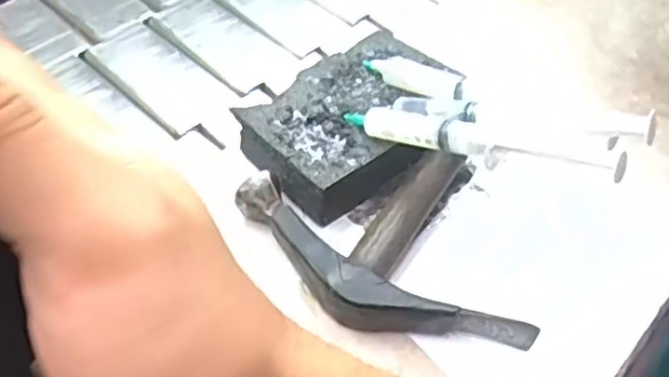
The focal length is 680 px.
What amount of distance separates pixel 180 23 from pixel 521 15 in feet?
0.931

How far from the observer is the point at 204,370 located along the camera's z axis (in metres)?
0.136

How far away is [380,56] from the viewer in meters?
0.432

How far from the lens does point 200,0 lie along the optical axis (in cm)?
60.0

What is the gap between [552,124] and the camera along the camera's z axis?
472mm

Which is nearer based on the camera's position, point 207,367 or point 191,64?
point 207,367

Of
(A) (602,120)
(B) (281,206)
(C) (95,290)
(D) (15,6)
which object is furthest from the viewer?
(D) (15,6)

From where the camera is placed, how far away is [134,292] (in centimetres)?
13.0

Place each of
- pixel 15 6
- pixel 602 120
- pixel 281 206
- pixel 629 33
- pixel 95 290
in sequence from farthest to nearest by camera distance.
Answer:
pixel 15 6
pixel 629 33
pixel 602 120
pixel 281 206
pixel 95 290

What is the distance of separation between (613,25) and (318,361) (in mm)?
449

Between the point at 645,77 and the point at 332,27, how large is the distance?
10.09 inches

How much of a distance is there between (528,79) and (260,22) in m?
0.237

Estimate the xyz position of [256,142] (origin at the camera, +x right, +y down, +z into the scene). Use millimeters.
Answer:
(-45, -26, 392)

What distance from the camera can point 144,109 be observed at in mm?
519

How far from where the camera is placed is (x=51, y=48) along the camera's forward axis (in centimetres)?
54.4

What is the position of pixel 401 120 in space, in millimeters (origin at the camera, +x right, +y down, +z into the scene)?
(37, -38, 375)

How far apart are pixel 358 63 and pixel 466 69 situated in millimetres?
137

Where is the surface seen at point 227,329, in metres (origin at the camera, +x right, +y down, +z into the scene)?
(-0.022, 0.029, 0.141)

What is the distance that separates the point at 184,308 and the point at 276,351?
30 mm

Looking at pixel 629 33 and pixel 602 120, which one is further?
pixel 629 33

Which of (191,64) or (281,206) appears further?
(191,64)

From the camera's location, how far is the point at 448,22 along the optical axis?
1.866ft

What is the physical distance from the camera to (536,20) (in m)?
0.533
